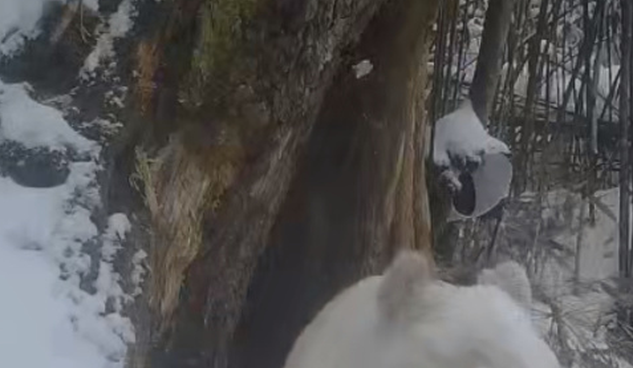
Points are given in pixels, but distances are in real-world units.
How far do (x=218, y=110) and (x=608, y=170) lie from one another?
4.10m

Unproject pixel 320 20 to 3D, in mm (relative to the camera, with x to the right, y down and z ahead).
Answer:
(11, -427, 3531)

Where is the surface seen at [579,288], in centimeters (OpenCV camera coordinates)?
(88, 35, 444)

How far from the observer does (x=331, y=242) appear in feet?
12.8

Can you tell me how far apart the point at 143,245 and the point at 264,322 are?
78 cm

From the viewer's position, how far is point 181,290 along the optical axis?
11.5 ft

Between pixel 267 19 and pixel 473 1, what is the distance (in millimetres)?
2792

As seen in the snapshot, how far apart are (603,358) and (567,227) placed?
1.88 m

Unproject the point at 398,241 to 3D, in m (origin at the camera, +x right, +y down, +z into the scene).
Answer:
(0.24, 0.17, 3.96)

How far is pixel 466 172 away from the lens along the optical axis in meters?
4.44

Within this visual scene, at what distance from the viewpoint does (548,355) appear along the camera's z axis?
2400 mm

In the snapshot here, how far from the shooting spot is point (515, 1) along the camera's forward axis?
549 cm

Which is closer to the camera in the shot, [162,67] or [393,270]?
[393,270]

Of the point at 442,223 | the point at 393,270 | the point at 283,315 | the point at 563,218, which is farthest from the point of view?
the point at 563,218

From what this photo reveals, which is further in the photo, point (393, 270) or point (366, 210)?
point (366, 210)

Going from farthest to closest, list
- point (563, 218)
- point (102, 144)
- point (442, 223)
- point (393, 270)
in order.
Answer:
1. point (563, 218)
2. point (442, 223)
3. point (102, 144)
4. point (393, 270)

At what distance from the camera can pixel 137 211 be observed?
10.5ft

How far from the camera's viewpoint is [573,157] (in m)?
6.98

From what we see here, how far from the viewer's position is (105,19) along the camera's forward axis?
3277mm

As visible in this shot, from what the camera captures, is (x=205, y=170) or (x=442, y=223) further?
(x=442, y=223)

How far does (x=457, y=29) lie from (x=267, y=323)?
2.27 meters

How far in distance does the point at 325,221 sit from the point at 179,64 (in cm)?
75

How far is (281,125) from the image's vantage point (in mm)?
3560
